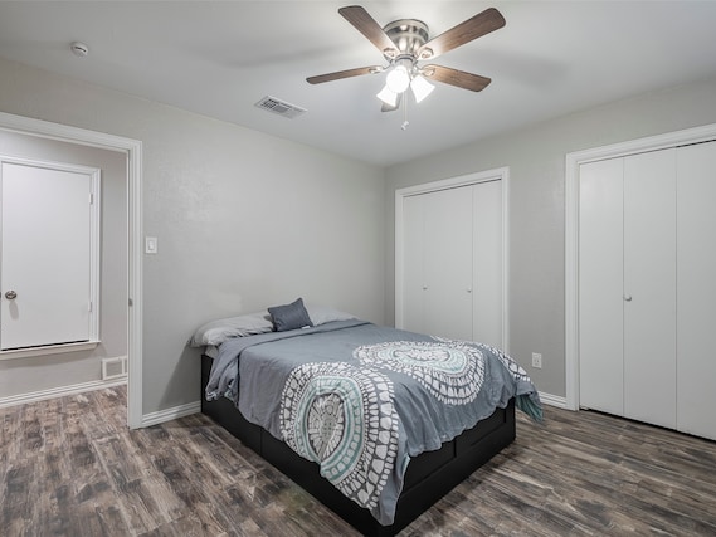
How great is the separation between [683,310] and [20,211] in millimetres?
5328

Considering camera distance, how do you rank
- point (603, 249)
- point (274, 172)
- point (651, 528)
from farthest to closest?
point (274, 172)
point (603, 249)
point (651, 528)

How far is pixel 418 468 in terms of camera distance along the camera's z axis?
1.77 meters

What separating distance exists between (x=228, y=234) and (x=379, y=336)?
1571 mm

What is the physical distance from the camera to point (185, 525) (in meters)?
1.70

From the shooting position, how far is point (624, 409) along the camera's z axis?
9.57 feet

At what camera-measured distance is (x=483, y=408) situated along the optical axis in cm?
217

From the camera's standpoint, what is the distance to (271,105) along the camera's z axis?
112 inches

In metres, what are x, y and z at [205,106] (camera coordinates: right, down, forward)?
(-1.19, -1.26, 2.87)

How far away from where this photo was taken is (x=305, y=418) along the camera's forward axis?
73.8 inches

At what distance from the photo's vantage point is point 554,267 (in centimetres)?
321

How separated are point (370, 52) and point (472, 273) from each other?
2.34m

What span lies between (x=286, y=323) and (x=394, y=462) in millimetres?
1688

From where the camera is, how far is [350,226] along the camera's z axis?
4261mm

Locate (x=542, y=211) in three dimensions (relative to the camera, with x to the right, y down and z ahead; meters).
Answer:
(1.61, -0.49, 3.28)

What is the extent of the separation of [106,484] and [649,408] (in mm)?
3626

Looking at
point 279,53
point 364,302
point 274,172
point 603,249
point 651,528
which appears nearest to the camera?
point 651,528

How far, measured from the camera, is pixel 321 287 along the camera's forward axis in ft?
13.0

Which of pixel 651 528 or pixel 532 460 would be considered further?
pixel 532 460

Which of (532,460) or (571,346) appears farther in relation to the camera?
(571,346)

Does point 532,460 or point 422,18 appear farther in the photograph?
point 532,460

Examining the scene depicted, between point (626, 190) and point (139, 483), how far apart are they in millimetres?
3807

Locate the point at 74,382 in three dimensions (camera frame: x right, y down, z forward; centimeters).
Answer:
(-267, 108, 344)
